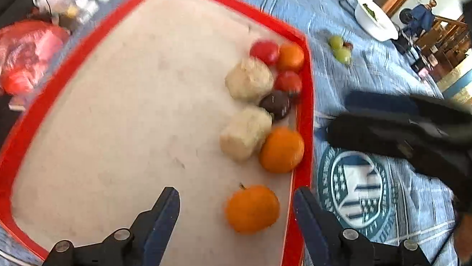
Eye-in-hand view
If you scatter-plot the objects' pixel coordinates on matplotlib's default y-up axes without inverting them, which of the pale beige chunk or the orange mandarin at x=252, y=209 is plotted higher?
the orange mandarin
In the picture, is moving to the white bowl at x=376, y=19 from the centre a move towards or away from the left edge?
away from
If a sensor reports each object's distance from the lens in meters, which reading would be lower, the dark plum or the orange mandarin at x=252, y=209?
the orange mandarin
